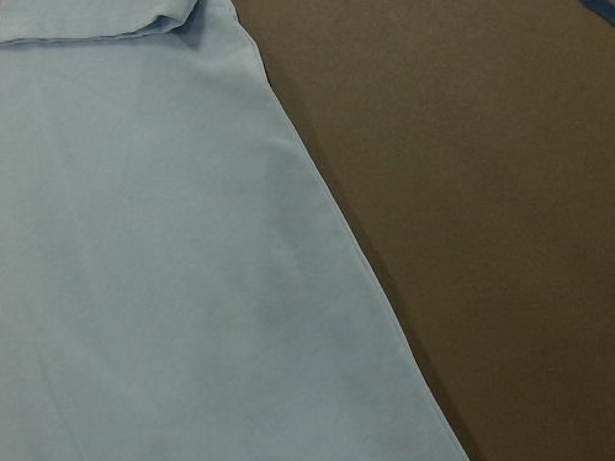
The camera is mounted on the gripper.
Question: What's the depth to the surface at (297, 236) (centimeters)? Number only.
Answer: 29.9

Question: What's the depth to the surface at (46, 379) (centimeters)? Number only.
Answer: 33.0

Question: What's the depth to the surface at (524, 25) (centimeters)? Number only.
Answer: 28.4

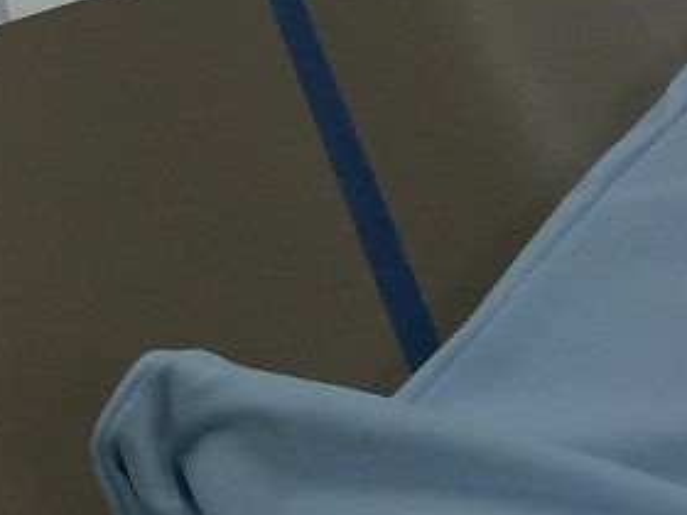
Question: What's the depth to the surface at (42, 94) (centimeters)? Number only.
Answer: 35.0

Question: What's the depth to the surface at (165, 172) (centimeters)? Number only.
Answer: 33.1

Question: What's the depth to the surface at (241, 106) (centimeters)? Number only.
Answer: 33.9

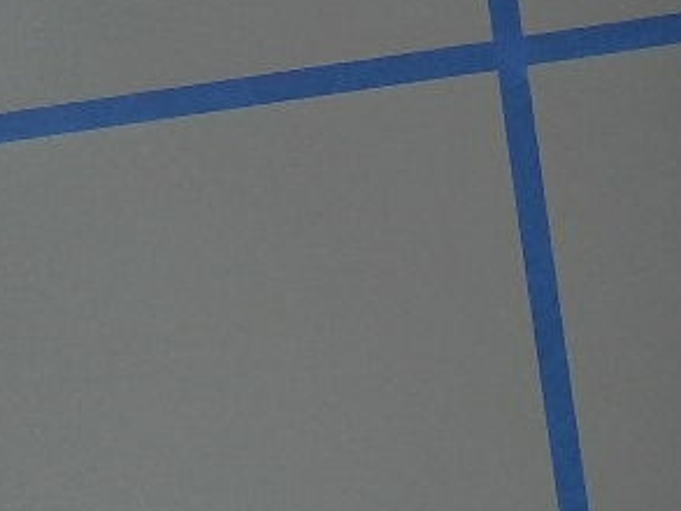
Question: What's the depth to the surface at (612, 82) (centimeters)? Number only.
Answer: 36.2

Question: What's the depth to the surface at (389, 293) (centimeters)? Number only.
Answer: 36.8

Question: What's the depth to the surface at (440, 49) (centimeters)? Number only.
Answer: 36.5

